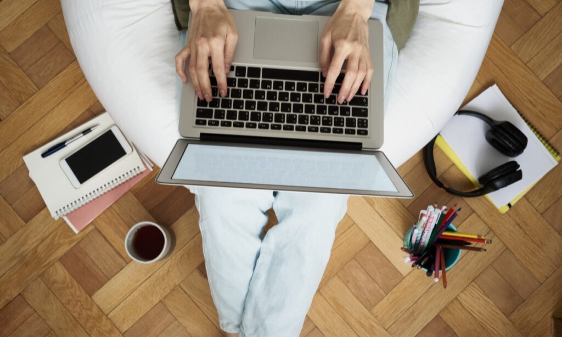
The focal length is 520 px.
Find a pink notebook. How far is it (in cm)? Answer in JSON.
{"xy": [100, 203], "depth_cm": 110.1}
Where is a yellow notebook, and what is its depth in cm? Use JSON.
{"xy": [486, 157], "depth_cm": 108.2}
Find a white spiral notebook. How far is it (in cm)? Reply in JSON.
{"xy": [62, 184], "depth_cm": 108.4}
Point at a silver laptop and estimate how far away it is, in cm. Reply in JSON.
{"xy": [285, 119], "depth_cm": 81.9}
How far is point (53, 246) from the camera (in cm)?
110.7
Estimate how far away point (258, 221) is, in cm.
93.8
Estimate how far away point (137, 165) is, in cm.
109.0
